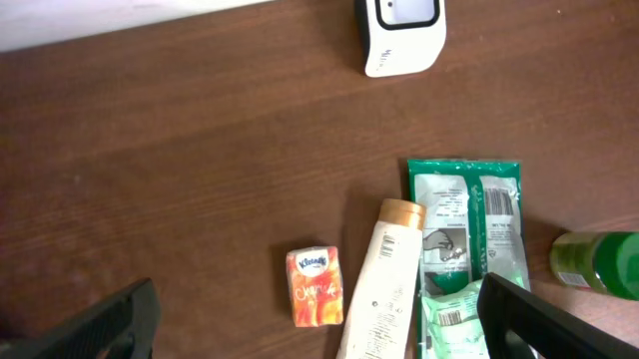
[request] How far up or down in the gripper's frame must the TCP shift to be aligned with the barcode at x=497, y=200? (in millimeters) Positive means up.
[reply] -115
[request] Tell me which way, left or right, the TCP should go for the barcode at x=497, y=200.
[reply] right
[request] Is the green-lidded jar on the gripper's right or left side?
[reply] right
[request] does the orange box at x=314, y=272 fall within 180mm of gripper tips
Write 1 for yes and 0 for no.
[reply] 0
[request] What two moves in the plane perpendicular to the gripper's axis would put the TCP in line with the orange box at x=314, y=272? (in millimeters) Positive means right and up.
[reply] (-7, -162)
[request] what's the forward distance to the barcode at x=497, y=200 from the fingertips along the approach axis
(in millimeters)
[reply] 258
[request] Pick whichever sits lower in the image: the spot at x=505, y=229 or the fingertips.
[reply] the fingertips
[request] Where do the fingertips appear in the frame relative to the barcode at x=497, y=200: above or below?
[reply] below
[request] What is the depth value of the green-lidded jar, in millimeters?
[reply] 325
